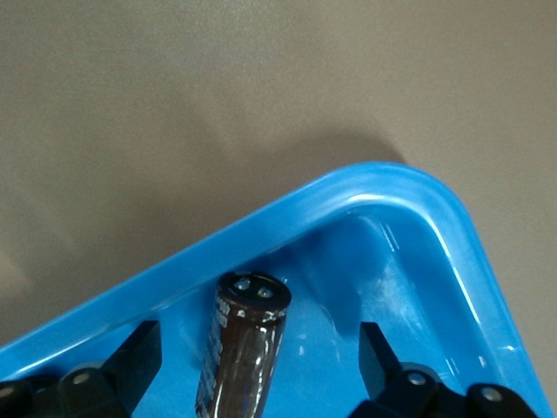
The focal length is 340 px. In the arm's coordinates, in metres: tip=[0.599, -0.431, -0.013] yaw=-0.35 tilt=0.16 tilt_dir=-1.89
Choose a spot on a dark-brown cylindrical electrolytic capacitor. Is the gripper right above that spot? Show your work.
Dark-brown cylindrical electrolytic capacitor: at (252, 300)
Going straight down, the gripper lands at: (260, 340)
Error right in the picture ≈ 0.000 m
Error up in the picture ≈ 0.040 m
Picture right, in the arm's axes = (cos(yaw), sin(yaw)) = (cos(-0.35), sin(-0.35)) = (0.939, -0.343)
Picture up, in the arm's axes = (-sin(yaw), cos(yaw)) = (0.343, 0.939)
Move = error right × picture right + error up × picture up = 0.000 × (0.939, -0.343) + 0.040 × (0.343, 0.939) = (0.014, 0.038) m
Target = tip + move = (0.599, -0.431) + (0.014, 0.038) = (0.613, -0.393) m
Distance to move = √(0.014² + 0.038²) = 0.040 m
Lined up (within 0.02 m)? 0.040 ≥ 0.02, so no
